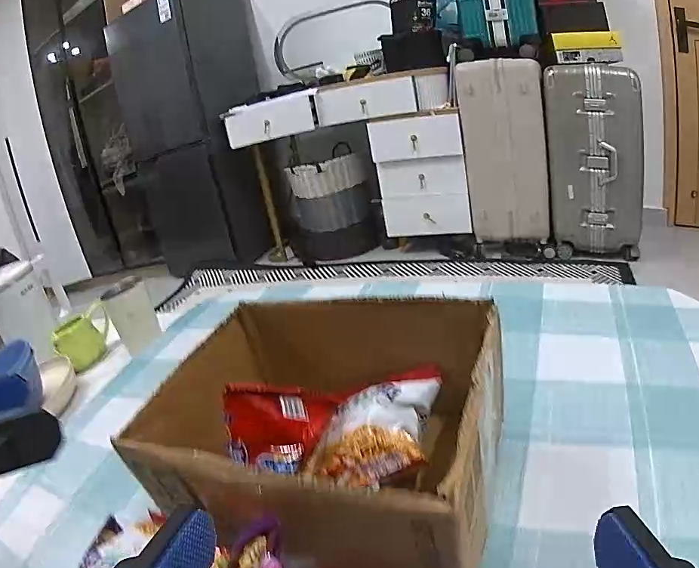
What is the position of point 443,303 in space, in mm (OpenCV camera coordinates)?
(66, 13, 325)

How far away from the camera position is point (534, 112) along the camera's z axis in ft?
5.786

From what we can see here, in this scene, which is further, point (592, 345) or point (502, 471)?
point (592, 345)

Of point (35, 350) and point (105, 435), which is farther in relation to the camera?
point (35, 350)

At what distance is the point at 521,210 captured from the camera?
1.966 meters

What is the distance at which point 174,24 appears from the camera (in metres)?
2.215

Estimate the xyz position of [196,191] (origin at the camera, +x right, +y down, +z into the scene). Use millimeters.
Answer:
(-916, -581, 2661)

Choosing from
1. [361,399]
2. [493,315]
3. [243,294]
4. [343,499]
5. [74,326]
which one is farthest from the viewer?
[74,326]

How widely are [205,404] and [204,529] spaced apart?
0.847 ft

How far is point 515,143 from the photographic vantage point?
1.849m

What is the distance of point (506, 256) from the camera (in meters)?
2.057

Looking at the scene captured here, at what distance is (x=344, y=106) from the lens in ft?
6.729

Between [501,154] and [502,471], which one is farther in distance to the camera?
[501,154]

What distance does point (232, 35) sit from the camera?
2.605 m

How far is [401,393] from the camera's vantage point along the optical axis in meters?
0.332

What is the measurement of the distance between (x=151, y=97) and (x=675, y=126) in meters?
3.166

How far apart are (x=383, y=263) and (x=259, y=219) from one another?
1.001m

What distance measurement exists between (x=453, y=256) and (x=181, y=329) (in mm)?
1673

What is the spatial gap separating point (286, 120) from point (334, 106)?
0.254m

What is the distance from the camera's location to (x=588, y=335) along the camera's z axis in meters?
0.454

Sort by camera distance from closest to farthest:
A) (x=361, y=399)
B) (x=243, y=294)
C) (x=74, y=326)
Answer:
(x=361, y=399), (x=243, y=294), (x=74, y=326)

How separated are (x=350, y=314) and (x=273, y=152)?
2572 millimetres

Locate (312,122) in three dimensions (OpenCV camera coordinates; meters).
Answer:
(-0.189, -0.772, 2.118)
